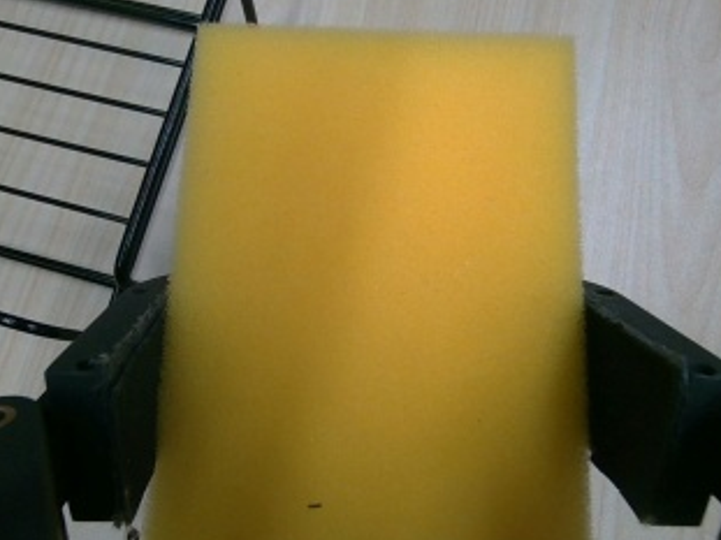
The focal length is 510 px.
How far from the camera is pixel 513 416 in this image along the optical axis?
8.1cm

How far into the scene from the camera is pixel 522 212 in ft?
0.28

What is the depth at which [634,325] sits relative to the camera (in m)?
0.08

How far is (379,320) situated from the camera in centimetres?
8.0

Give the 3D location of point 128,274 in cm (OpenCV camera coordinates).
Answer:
(-6.4, 0.1, 13.4)

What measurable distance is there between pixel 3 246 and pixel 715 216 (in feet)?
0.84

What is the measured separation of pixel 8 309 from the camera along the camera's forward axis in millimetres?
171

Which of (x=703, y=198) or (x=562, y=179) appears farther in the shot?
(x=703, y=198)

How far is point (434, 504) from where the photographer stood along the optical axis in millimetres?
77

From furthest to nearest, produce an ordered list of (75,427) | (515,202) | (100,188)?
(100,188), (515,202), (75,427)

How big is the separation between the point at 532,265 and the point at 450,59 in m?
0.04

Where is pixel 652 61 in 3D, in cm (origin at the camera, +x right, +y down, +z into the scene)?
(10.8, -7.8, 19.6)

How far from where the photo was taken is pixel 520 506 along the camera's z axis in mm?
79

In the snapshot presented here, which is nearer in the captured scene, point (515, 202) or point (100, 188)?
point (515, 202)

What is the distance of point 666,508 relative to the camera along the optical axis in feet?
0.24

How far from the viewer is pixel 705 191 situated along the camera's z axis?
18.7 centimetres

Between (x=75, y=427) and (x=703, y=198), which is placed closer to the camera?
(x=75, y=427)

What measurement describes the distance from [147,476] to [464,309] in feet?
0.18

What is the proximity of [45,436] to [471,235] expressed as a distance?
6.7 centimetres

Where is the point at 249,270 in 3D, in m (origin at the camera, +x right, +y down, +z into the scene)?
(-0.018, 0.000, 0.080)

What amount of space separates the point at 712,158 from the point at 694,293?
5.0cm

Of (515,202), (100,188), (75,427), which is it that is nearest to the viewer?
(75,427)

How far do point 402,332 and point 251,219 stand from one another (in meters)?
0.03
